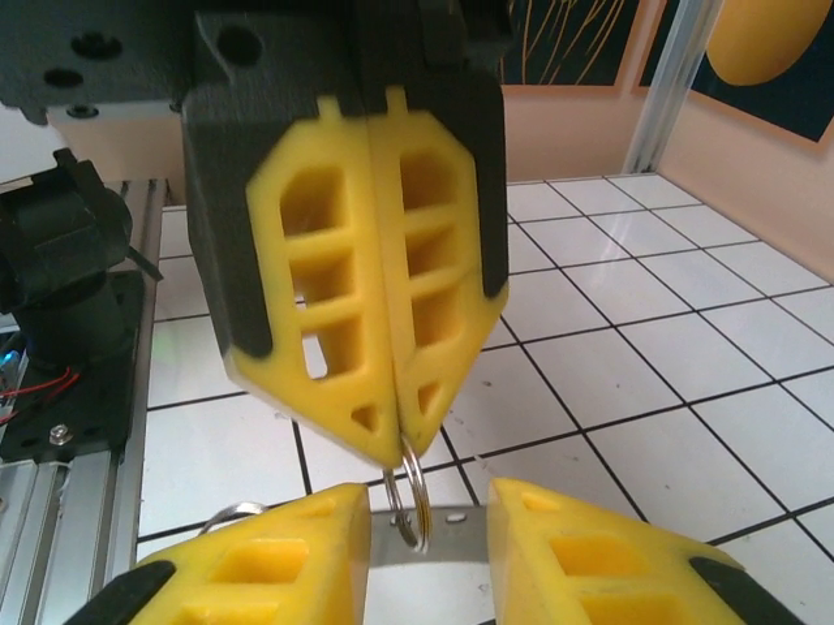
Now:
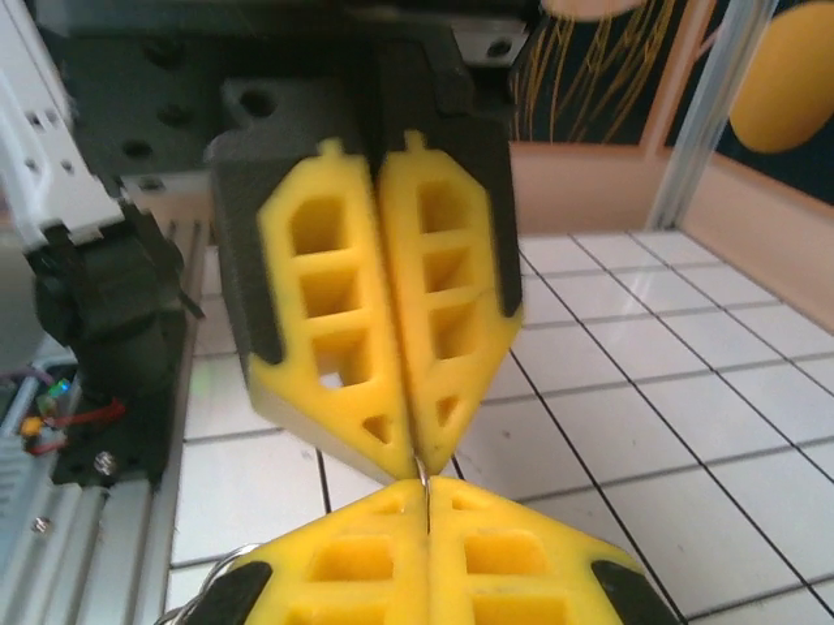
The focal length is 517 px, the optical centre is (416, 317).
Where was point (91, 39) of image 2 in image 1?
moved
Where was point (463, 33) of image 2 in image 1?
moved
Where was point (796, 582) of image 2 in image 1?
[781, 514]
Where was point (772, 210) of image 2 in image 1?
[750, 147]
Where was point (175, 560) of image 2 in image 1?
[143, 532]
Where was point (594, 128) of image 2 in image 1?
[568, 66]
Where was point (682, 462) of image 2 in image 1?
[666, 403]
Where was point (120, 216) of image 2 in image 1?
[53, 164]
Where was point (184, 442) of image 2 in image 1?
[148, 410]
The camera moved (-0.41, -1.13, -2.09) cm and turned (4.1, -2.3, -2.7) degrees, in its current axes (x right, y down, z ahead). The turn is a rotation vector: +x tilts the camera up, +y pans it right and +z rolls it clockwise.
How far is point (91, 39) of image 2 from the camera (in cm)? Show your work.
Match in image 1: it moved, so can't triangulate
Depth by eye: about 8.1 cm
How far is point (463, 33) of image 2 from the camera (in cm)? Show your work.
Match in image 1: it moved, so can't triangulate
Depth by eye: about 11.1 cm
